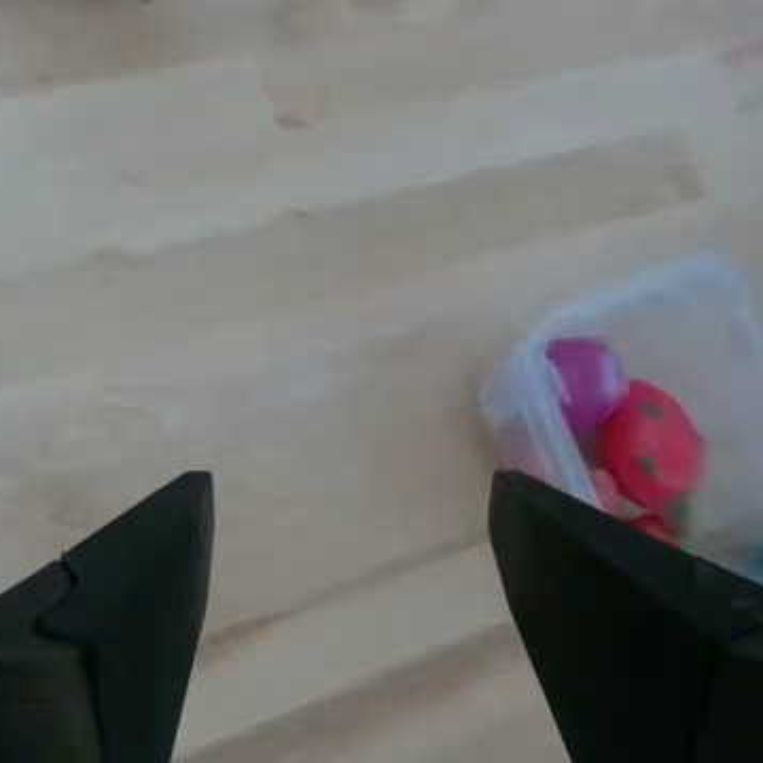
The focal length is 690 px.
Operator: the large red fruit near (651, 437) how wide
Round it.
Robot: 2 in
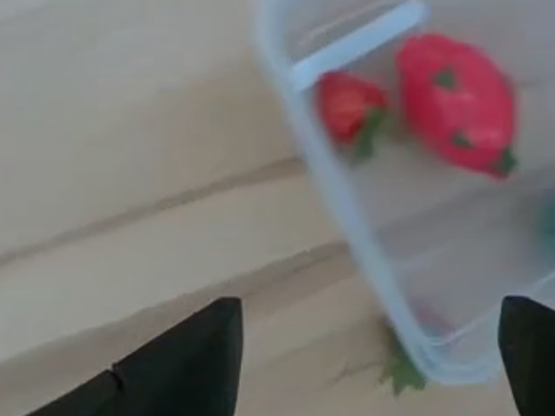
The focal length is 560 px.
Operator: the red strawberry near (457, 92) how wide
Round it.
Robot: 2 in
